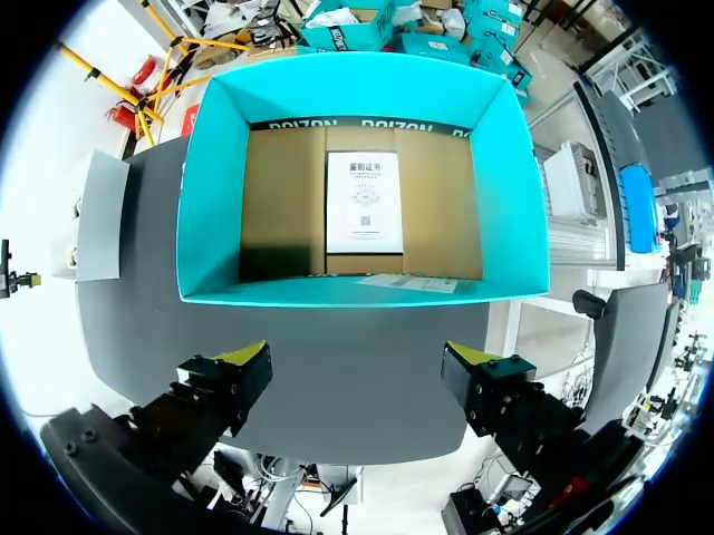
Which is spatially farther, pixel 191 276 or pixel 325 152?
pixel 325 152

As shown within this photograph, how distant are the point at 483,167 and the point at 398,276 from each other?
0.223 metres

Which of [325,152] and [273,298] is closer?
[273,298]

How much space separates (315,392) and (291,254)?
23.4 centimetres

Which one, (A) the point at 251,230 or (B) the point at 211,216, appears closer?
(B) the point at 211,216

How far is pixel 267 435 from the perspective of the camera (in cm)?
35.1

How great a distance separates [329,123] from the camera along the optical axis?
13.05 inches

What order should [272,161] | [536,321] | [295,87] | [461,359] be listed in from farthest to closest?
[536,321] > [272,161] > [295,87] > [461,359]

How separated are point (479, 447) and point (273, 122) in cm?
186.7

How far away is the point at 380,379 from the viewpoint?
0.352 meters

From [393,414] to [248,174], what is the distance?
1.585ft

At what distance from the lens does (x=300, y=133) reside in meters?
0.343

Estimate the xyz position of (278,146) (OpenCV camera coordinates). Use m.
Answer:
(-0.135, -0.198, 0.342)

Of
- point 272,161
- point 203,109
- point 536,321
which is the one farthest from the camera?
point 536,321

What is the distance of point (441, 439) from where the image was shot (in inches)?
14.05

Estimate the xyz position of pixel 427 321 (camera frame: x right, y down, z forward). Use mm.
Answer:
(107, 89, 351)

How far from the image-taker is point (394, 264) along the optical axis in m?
0.348

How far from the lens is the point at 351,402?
1.156ft

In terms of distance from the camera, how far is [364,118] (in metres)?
0.319

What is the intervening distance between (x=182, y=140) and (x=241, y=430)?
0.622 m

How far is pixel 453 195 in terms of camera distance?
345 millimetres

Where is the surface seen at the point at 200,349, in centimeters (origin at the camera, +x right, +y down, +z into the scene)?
(-29.9, 15.9, 34.8)

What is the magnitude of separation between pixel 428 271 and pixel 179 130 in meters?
1.399
